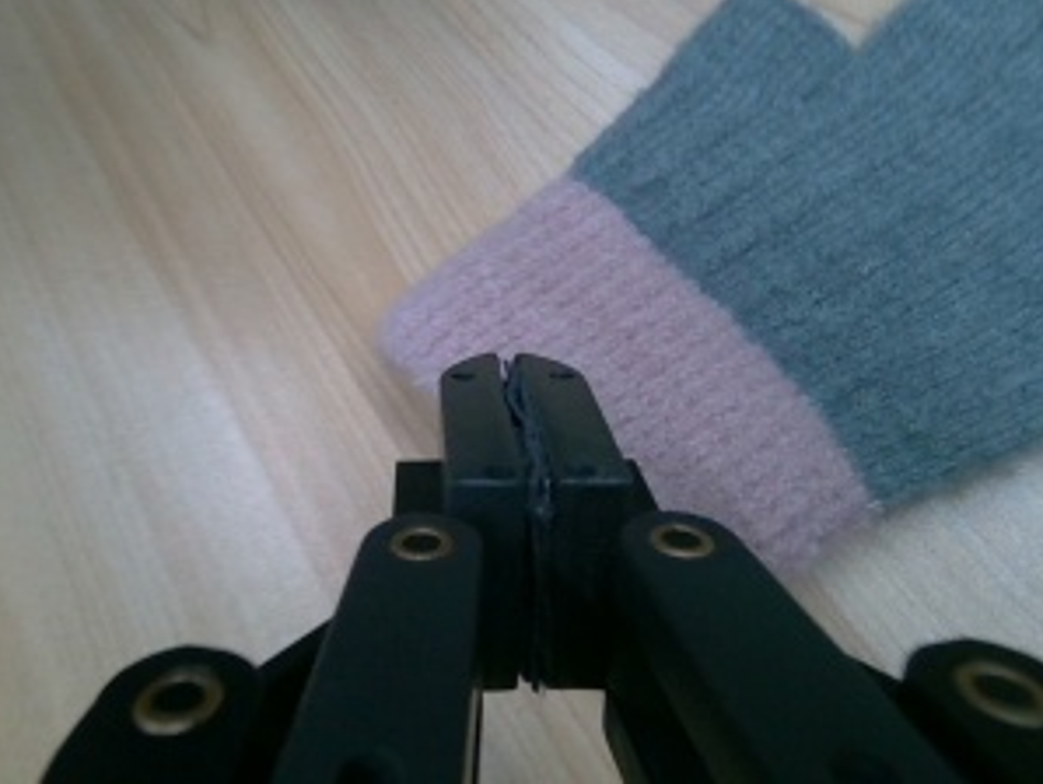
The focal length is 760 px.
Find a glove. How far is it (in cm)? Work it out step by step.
Position in the image: (838, 243)
Edges: (705, 22), (933, 484)
Apparent size = √((933 - 705)² + (484 - 22)²) = 515 px
Actual size ≈ 10.3 cm
Depth = focal length × actual size / apparent size = 760 × 10.3 / 515 = 15.2 cm
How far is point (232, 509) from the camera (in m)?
0.16
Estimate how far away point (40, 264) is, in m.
0.19
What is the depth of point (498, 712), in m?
0.13
